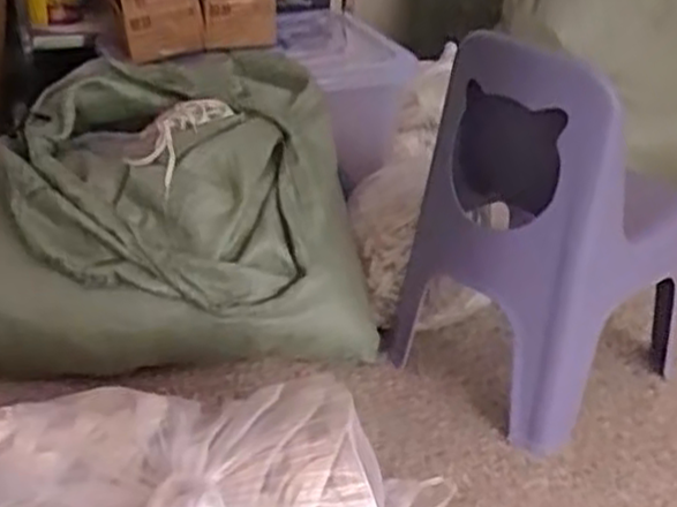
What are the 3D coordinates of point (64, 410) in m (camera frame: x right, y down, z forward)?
(-0.294, 0.169, 0.927)

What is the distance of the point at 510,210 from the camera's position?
1.434 m

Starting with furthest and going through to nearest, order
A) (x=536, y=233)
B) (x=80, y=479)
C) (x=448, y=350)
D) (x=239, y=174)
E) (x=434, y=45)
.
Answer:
(x=434, y=45), (x=448, y=350), (x=239, y=174), (x=536, y=233), (x=80, y=479)

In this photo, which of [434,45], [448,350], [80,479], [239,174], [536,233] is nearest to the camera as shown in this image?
[80,479]

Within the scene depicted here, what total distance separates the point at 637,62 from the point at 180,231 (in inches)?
38.13

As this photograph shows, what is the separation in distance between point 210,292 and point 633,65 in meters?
0.970

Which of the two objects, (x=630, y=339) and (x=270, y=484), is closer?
(x=270, y=484)

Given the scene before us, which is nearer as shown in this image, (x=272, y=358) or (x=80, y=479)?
(x=80, y=479)

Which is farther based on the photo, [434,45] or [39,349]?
[434,45]

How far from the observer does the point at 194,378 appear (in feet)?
4.521

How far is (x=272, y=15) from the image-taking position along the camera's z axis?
1530 millimetres

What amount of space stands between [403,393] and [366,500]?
0.451 m

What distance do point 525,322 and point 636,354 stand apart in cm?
34.0

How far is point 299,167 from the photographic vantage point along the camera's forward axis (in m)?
1.314

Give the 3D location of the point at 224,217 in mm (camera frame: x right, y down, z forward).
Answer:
(-166, -53, 1263)

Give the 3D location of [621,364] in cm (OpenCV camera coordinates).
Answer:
(47.1, 18.6, 146.1)

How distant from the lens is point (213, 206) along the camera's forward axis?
1.277 m

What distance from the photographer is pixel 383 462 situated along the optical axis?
4.065 feet

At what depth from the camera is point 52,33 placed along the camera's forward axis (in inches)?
75.59

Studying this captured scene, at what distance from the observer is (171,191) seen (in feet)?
4.165

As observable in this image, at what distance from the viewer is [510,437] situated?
128.0cm

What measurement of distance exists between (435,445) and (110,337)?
514 mm

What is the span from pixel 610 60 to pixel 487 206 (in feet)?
1.592
